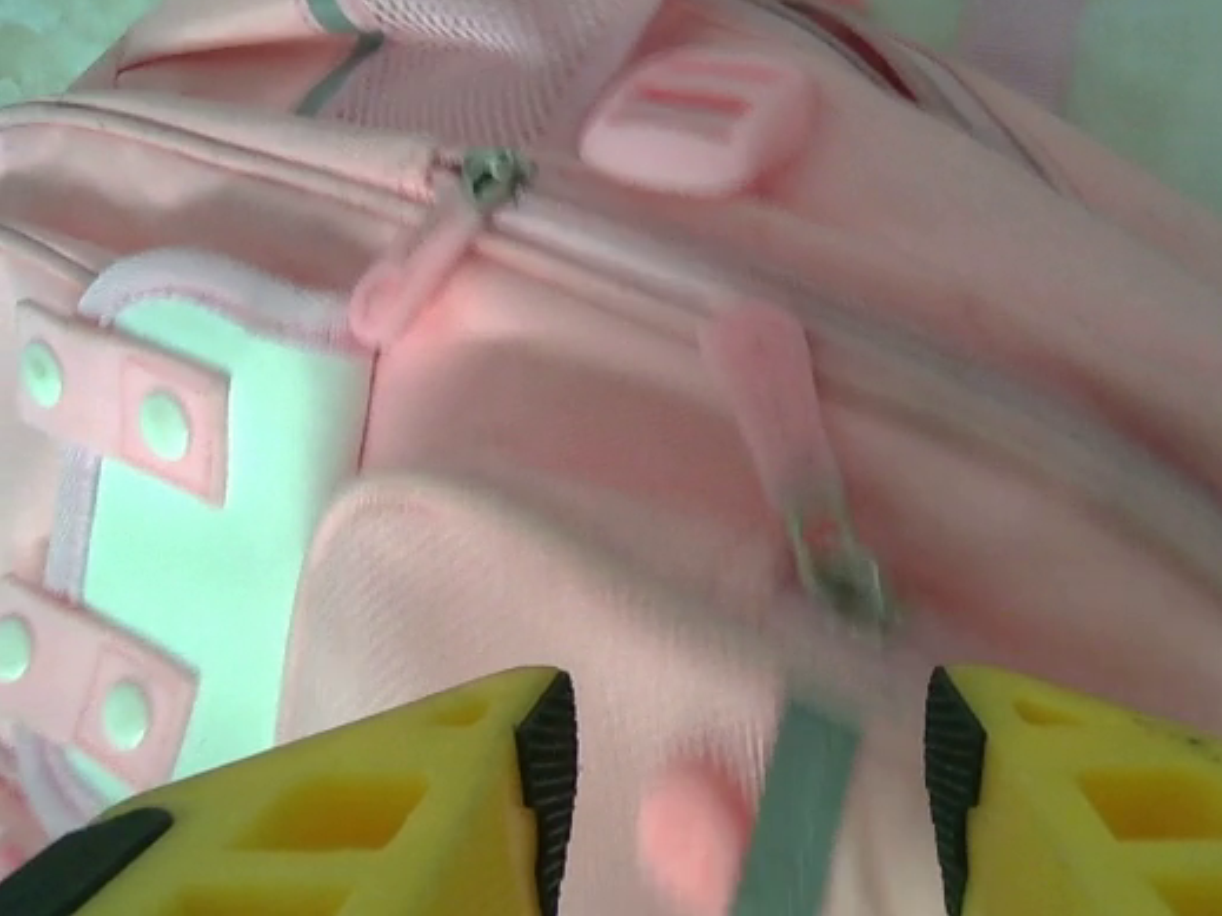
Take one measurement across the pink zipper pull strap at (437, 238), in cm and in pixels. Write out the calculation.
True span ≈ 4.2 cm
Edges: (355, 337), (513, 150)
Apparent span = √((513 − 355)² + (337 − 150)²) = 245 px
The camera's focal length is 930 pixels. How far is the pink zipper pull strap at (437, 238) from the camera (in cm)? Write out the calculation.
Distance from the camera = focal length × true span ÷ apparent span = 930 × 4.2 ÷ 245 = 15.9 cm
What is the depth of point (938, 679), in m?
0.09
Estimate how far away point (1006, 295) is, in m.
0.15
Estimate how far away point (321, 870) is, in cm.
5.8
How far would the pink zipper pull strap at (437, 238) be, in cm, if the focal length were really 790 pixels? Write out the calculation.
Distance from the camera = focal length × true span ÷ apparent span = 790 × 4.2 ÷ 245 = 13.5 cm
